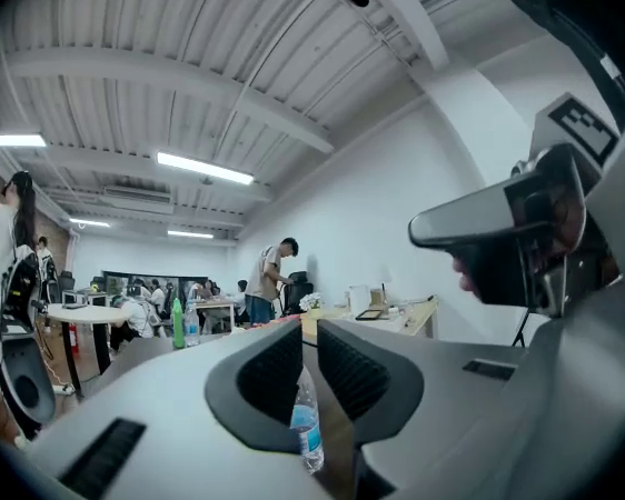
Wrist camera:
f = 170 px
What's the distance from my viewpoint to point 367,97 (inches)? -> 60.3in
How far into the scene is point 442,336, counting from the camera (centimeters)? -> 119.4cm
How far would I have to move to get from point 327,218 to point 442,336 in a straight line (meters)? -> 1.903m
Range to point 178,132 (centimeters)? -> 161.0cm
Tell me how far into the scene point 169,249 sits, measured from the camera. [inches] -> 159.2in
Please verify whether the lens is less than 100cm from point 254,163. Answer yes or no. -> no
